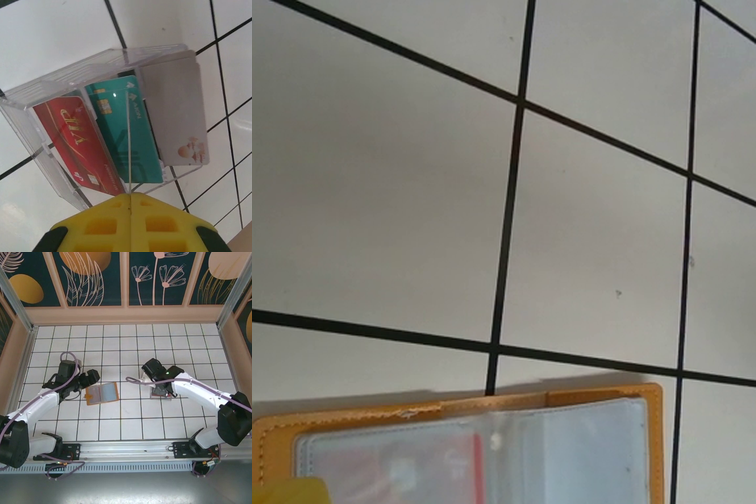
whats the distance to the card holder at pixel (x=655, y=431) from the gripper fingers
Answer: 142 mm
